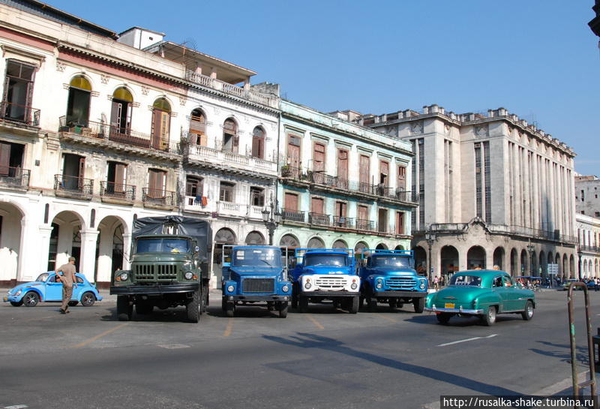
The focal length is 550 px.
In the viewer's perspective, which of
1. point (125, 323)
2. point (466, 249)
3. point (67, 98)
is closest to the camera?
point (125, 323)

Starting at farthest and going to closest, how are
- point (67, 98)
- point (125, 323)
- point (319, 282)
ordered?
point (67, 98) → point (319, 282) → point (125, 323)

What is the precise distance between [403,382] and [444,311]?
27.9ft

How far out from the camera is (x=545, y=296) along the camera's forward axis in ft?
139

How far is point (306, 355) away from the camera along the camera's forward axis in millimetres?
10438

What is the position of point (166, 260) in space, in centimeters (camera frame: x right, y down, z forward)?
(-375, 157, 1526)

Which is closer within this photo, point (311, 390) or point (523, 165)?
point (311, 390)

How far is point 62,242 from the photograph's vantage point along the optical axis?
3062 centimetres

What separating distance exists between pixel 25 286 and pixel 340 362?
15.1m

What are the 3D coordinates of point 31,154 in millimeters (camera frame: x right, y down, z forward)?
(-13710, -2569, 27875)

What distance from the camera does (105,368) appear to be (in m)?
8.59

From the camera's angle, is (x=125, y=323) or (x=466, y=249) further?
(x=466, y=249)

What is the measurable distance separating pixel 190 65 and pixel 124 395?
3345 cm

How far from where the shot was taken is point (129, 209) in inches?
1237

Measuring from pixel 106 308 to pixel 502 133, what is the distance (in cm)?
5773

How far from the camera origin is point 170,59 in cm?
3784

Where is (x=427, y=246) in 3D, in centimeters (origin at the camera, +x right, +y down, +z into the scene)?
(1478, 488, 6338)

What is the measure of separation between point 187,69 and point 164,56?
3632mm

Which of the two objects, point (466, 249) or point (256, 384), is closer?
point (256, 384)

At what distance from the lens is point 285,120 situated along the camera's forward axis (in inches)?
1590

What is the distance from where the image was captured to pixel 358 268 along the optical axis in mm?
23250

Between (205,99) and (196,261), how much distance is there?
20.9 metres

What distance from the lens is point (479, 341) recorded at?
1284 cm
